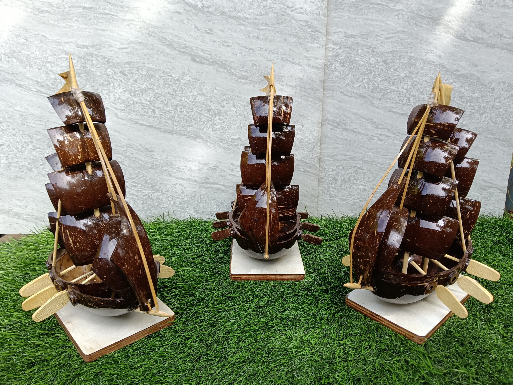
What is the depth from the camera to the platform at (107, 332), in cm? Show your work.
Edge pixels: (56, 313), (169, 325)
True size across the view ≈ 15.6 cm
Size in the image = √((169 − 56)² + (325 − 313)²) = 114 px
Focal length ≈ 390 px
Depth = focal length × true size ÷ size in the image = 390 × 15.6 ÷ 114 = 53.4 cm
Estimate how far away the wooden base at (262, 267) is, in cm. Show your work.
Edge pixels: (230, 260), (303, 264)
True size across the view ≈ 12.9 cm
Size in the image = √((303 − 230)² + (264 − 260)²) = 73 px
Depth = focal length × true size ÷ size in the image = 390 × 12.9 ÷ 73 = 68.9 cm
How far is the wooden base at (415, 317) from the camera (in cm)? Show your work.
Edge pixels: (345, 303), (470, 296)
True size across the view ≈ 18.1 cm
Size in the image = √((470 − 345)² + (303 − 296)²) = 125 px
Depth = focal length × true size ÷ size in the image = 390 × 18.1 ÷ 125 = 56.5 cm
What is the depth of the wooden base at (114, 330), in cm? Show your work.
Edge pixels: (55, 313), (168, 326)
True size across the view ≈ 15.6 cm
Size in the image = √((168 − 55)² + (326 − 313)²) = 114 px
Depth = focal length × true size ÷ size in the image = 390 × 15.6 ÷ 114 = 53.4 cm
